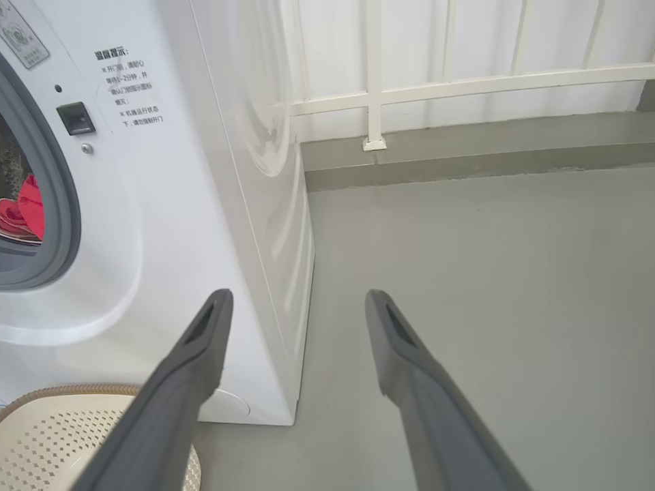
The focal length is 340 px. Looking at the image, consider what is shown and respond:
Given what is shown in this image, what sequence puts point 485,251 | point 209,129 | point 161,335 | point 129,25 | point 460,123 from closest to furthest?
point 129,25, point 209,129, point 161,335, point 485,251, point 460,123

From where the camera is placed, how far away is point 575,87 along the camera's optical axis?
106.1 centimetres

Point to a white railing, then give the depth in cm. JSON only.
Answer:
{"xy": [467, 82], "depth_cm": 96.2}

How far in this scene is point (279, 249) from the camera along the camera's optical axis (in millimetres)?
416

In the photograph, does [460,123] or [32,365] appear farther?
[460,123]

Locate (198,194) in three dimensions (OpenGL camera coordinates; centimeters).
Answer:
(-9.3, 3.7, -23.5)

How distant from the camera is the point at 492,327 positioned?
578mm

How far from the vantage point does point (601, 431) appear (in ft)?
1.44

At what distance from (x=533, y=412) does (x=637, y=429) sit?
0.379 ft

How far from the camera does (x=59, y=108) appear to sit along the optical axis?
21.3 centimetres

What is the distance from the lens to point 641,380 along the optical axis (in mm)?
482

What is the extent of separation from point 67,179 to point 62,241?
0.07m

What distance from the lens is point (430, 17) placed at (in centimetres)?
91.2

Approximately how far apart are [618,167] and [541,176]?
7.55 inches

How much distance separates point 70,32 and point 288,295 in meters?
0.36

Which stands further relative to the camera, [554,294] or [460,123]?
[460,123]

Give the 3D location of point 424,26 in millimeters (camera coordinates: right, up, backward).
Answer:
(262, 594, -925)

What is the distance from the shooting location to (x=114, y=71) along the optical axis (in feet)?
0.61
